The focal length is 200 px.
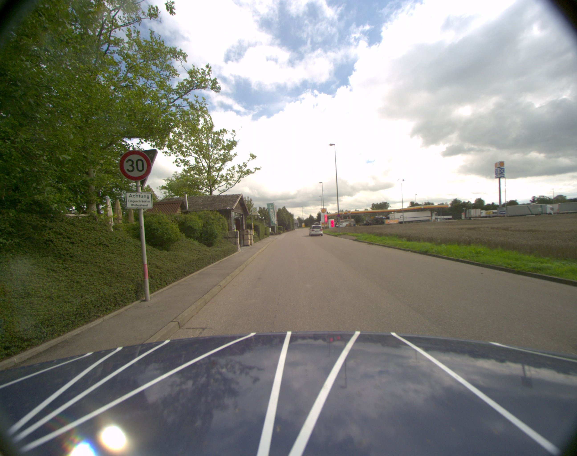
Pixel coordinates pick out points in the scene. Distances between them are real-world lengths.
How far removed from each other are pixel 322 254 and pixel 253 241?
288 inches

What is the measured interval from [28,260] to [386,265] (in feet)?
30.8

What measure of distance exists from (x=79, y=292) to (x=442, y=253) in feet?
37.5

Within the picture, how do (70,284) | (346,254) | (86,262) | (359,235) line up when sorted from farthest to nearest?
(359,235) > (346,254) > (86,262) > (70,284)

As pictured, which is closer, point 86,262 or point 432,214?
point 86,262

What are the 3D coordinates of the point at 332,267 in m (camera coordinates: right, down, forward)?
(1.64, 1.44, 7.86)

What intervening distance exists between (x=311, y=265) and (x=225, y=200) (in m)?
8.01

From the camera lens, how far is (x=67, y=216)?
12.7ft

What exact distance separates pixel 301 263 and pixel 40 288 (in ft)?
23.8

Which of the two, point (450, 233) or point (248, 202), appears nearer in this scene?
point (450, 233)

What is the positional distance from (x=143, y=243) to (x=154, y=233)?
67cm

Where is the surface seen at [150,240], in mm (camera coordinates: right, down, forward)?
(-4069, 296, 5916)

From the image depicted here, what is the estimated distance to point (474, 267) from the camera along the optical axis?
22.3 feet

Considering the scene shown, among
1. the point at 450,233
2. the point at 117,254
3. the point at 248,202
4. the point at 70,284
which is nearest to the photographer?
the point at 70,284

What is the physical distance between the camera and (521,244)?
744cm

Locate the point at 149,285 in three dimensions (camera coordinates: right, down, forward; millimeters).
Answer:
(-2992, 1174, 4339)

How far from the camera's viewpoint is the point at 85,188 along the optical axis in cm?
483

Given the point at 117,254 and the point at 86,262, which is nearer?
the point at 86,262

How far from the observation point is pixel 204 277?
6.54 meters

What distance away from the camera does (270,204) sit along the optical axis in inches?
1639

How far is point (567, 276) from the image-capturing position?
197 inches

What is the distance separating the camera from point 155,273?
15.7 feet

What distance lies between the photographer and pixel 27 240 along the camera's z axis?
3681 mm
